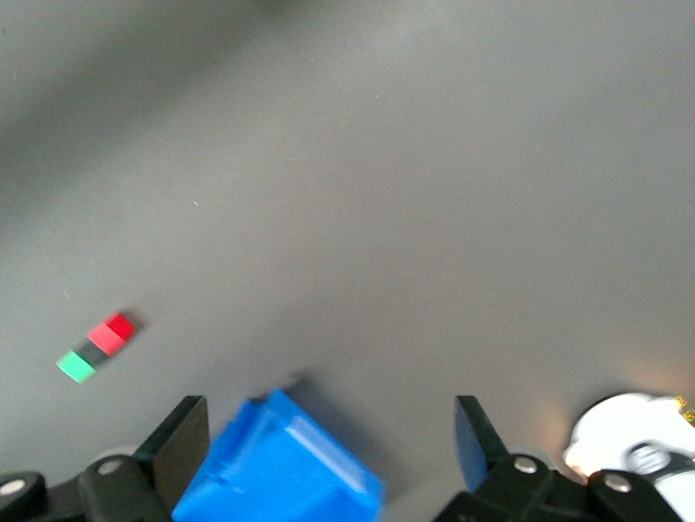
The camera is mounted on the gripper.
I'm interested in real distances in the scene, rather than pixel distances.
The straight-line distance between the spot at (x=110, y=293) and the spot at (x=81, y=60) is 29.6 cm.
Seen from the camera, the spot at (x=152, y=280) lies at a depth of 57.9 cm.
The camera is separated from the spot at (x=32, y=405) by 63.6 cm.
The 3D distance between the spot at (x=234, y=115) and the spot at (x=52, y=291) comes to 35.6 cm.
